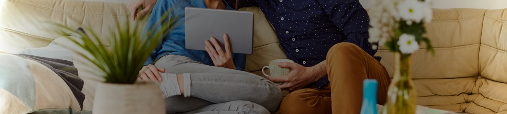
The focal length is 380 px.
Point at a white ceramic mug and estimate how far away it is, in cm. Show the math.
Position in the image: (277, 69)
Endpoints: (262, 73), (293, 61)
Apparent size = sqrt((293 - 262)^2 + (73 - 61)^2) = 33 px
True size: about 11.8 cm
Distance from the camera = focal length * true size / apparent size = 380 * 11.8 / 33 = 135.9 cm
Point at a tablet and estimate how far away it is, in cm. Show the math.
Position in the image: (218, 28)
Endpoints: (185, 25), (253, 32)
Apparent size = sqrt((253 - 185)^2 + (32 - 25)^2) = 68 px
True size: about 23.7 cm
Distance from the camera = focal length * true size / apparent size = 380 * 23.7 / 68 = 132.4 cm
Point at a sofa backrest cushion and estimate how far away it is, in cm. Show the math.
Position in the image: (446, 46)
Endpoints: (391, 75), (485, 10)
Apparent size = sqrt((485 - 391)^2 + (75 - 10)^2) = 114 px
True size: about 50.1 cm
Distance from the camera = focal length * true size / apparent size = 380 * 50.1 / 114 = 167.0 cm
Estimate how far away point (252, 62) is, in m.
1.601
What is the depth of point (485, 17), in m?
1.640
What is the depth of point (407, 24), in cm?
70.7
